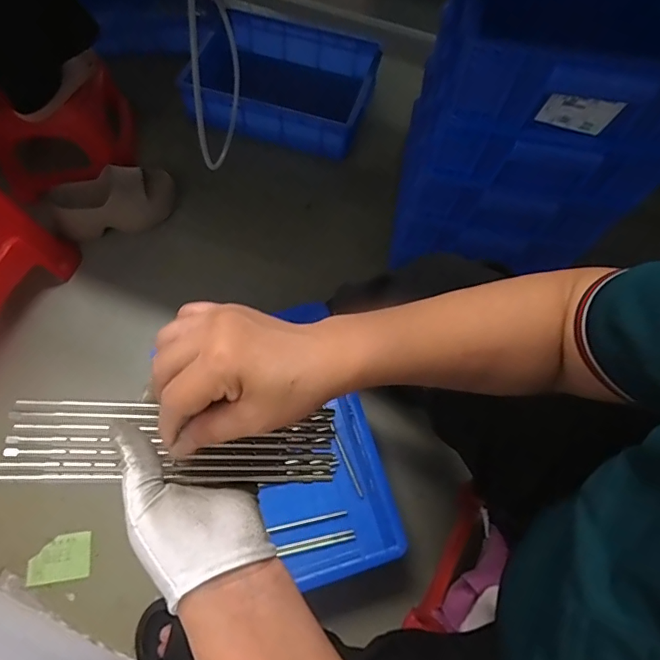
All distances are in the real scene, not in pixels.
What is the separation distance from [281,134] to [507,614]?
3.166ft

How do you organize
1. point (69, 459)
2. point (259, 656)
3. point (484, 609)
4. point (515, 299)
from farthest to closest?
point (484, 609) → point (515, 299) → point (69, 459) → point (259, 656)

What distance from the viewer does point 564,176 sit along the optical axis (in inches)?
25.09

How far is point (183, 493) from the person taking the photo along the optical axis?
0.972ft

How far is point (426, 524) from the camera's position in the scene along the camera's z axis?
0.798 metres

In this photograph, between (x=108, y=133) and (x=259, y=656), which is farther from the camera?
(x=108, y=133)

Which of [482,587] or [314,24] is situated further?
[314,24]

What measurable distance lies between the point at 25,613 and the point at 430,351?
0.730m

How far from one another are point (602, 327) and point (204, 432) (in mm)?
256

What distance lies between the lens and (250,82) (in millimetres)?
1203

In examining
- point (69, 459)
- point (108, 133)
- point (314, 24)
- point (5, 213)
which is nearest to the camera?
point (69, 459)

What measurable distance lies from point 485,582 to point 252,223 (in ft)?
2.454

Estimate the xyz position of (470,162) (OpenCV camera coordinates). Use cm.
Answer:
(19.1, -23.0, 65.2)

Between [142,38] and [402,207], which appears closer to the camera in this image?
[402,207]

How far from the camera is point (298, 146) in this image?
107.6 centimetres

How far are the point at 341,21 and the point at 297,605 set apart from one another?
1.200 meters

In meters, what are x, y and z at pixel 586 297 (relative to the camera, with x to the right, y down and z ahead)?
(0.175, -0.023, 0.338)

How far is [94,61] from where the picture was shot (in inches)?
33.71

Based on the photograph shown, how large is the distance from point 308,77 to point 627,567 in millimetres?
1208

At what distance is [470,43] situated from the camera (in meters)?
0.506

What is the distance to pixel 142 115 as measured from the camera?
1005 millimetres

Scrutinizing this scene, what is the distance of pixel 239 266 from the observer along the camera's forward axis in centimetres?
94.8

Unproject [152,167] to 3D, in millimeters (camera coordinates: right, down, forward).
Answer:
(-378, -348, 971)
